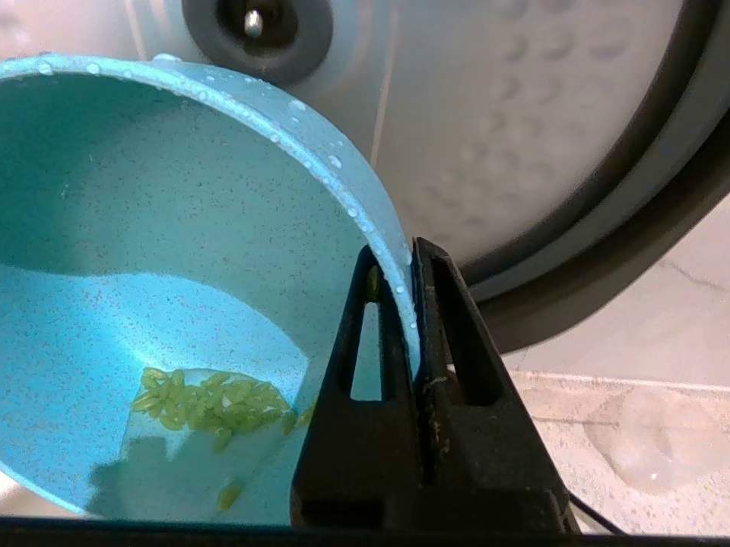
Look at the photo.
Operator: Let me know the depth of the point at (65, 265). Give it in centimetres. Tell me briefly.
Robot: The camera is separated from the point at (65, 265) by 16.9 cm.
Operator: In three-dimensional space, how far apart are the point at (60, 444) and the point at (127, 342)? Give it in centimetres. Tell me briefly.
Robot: The point at (127, 342) lies at a distance from the point at (60, 444) of about 4.1 cm.
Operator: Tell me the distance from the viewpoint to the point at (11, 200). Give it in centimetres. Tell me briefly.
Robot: Along the camera's viewing axis, the point at (11, 200) is 14.2 cm out.
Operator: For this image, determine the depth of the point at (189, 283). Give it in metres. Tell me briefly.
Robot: From the viewpoint of this photo, the point at (189, 283) is 0.183 m away.
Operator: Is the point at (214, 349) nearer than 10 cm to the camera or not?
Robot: no
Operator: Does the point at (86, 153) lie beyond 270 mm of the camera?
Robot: no
